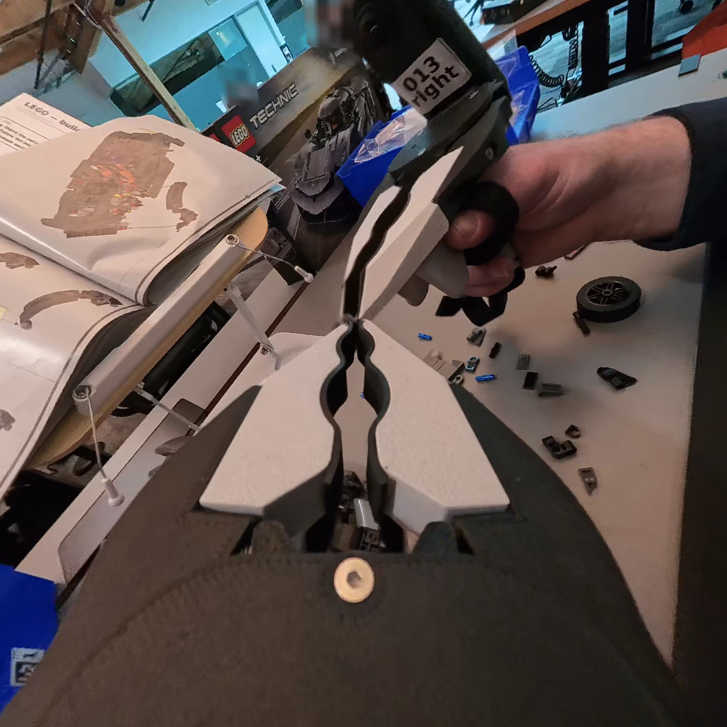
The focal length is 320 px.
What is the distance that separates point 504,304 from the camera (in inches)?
10.63

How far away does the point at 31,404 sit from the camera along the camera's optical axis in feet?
0.778

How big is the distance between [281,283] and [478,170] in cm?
54.7

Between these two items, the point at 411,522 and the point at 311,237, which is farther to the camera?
the point at 311,237

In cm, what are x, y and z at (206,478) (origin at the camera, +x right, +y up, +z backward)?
(-3.3, -2.4, -6.8)

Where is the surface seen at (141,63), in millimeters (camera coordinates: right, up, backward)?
(-3313, 4495, -4637)

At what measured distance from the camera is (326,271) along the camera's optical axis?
1.914 feet

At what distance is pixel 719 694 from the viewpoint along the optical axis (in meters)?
0.137

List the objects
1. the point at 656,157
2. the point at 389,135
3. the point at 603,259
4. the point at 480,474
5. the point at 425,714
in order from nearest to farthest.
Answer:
the point at 425,714 < the point at 480,474 < the point at 656,157 < the point at 603,259 < the point at 389,135

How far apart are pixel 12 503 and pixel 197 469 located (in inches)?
87.40

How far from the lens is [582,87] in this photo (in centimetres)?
137.2

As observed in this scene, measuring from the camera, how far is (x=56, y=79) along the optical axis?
476.8cm

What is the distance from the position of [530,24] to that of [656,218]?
1.550 m

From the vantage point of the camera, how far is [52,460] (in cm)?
25.1

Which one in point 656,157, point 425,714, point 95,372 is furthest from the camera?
point 95,372

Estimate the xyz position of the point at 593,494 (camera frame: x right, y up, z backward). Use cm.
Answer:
(14.6, -8.3, -21.0)

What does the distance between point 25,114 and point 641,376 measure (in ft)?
2.135

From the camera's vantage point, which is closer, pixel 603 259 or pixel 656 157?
pixel 656 157

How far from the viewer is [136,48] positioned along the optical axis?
475.5cm

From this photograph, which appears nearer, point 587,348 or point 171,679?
point 171,679

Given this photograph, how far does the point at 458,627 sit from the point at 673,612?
20.6 cm

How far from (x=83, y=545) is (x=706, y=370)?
0.675 metres

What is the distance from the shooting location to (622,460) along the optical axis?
0.213 meters
